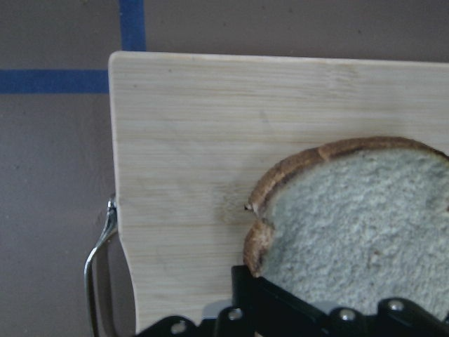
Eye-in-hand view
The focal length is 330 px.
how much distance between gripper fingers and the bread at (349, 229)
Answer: 2.2 in.
